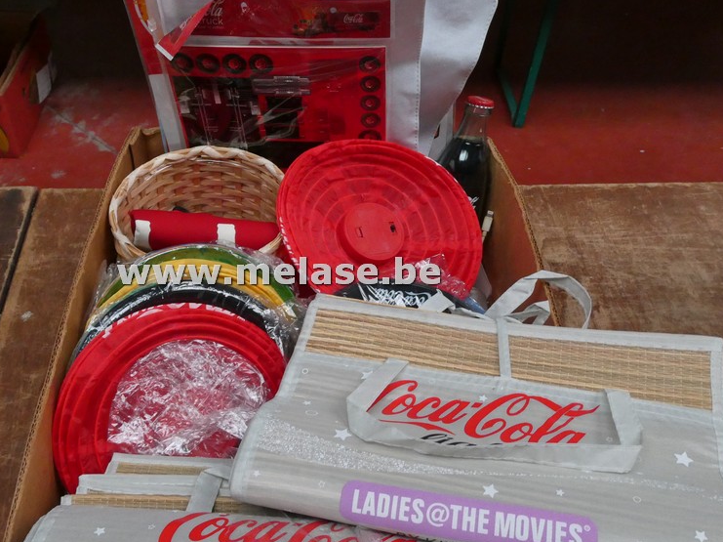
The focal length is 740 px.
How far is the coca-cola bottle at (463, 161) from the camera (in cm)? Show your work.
Edge pixels: (487, 97), (481, 224)
Real size ≈ 14.6 cm
Size in the image = √((487 - 481)² + (224 - 97)²) = 127 px
Distance from the camera = focal length · real size / size in the image = 740 · 14.6 / 127 = 85.1 cm
